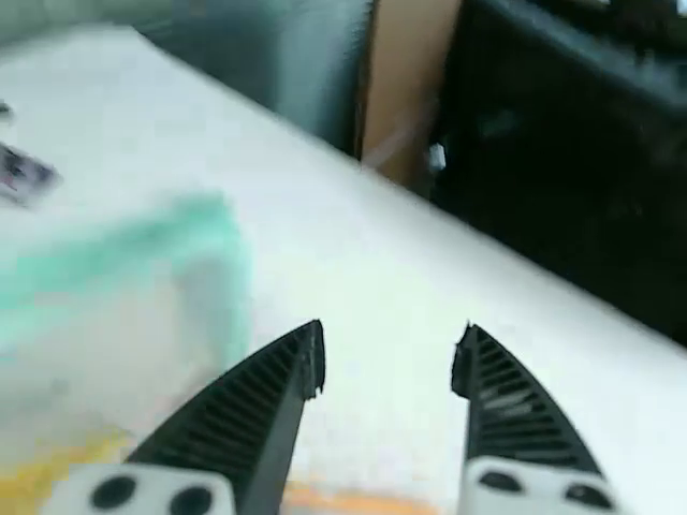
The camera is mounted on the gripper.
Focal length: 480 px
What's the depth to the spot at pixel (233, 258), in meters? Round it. 0.43 meters
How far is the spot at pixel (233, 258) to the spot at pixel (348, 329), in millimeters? 124 millimeters
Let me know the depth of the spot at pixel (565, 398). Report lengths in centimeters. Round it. 38 centimeters
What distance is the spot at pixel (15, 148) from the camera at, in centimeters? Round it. 49 centimeters
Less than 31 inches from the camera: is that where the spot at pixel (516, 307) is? yes
